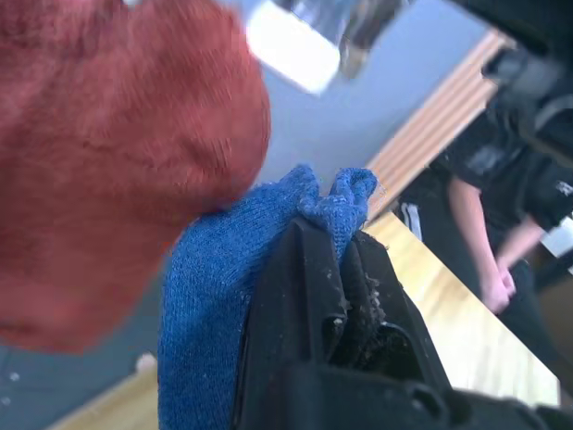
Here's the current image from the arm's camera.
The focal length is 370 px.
<question>Estimate depth: the point at (334, 276).
(A) 6.8 centimetres (B) 3.6 centimetres</question>
<answer>(A) 6.8 centimetres</answer>
<question>Find the distance between the point at (481, 219) and the camera.
(A) 93.2 centimetres (B) 47.2 centimetres</question>
<answer>(A) 93.2 centimetres</answer>
<question>what is distance between the point at (481, 219) and the point at (48, 144)
(A) 167.2 centimetres (B) 101.5 centimetres</question>
<answer>(B) 101.5 centimetres</answer>
<question>Please determine whether the point at (403, 342) is closer to the camera than the point at (140, 189).
(A) No (B) Yes</question>
<answer>(B) Yes</answer>
<question>Can you tell how far the point at (224, 70) is from the camera?
(A) 4.1 centimetres (B) 7.9 centimetres</question>
<answer>(B) 7.9 centimetres</answer>
<question>camera to the point at (48, 144) distance pls
(A) 5.7 centimetres (B) 8.9 centimetres</question>
<answer>(B) 8.9 centimetres</answer>
<question>the depth at the point at (143, 208)?
(A) 5.6 centimetres (B) 10.0 centimetres</question>
<answer>(B) 10.0 centimetres</answer>
